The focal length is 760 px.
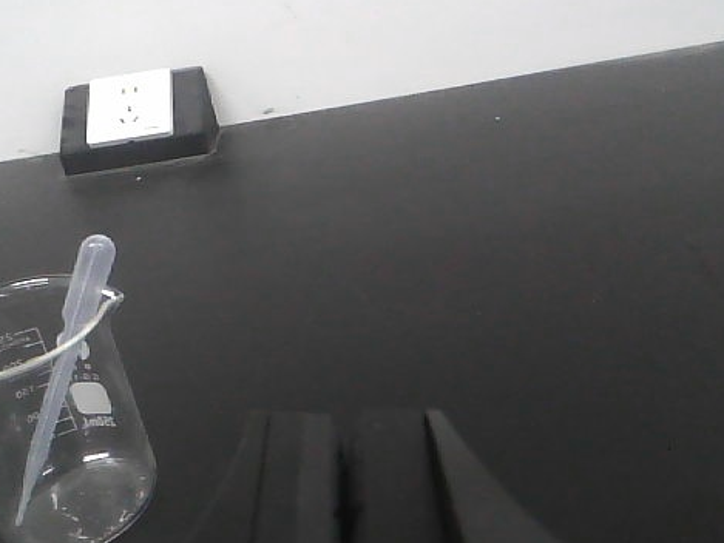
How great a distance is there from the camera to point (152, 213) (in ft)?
2.101

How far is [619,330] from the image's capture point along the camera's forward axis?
41.0cm

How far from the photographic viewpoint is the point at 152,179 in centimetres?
71.7

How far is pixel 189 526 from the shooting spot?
323 mm

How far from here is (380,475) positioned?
0.323 ft

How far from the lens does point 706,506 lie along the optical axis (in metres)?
0.300

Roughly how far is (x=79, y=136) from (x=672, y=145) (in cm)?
55.1

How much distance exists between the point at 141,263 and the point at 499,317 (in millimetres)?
274

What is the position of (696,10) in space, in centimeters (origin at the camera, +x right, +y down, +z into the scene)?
(35.9, -28.1, 82.8)

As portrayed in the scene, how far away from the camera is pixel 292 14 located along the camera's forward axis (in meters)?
0.791

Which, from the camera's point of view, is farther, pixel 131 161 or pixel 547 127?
pixel 131 161

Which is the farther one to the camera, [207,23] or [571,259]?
[207,23]

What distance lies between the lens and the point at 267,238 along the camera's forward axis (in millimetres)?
564

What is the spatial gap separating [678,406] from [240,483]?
1.010 feet

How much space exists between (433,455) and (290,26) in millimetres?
754

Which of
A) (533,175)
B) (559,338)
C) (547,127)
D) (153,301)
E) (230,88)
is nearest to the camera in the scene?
(559,338)

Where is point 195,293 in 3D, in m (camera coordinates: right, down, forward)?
(-0.111, 0.015, 0.503)

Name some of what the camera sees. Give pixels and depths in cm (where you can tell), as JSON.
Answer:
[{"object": "black block", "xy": [138, 108], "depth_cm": 77.1}, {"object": "small clear glass beaker", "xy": [34, 429]}, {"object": "thin translucent plastic pipette", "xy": [60, 366], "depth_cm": 28.2}, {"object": "matte black worktop", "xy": [595, 258], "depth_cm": 47.7}]
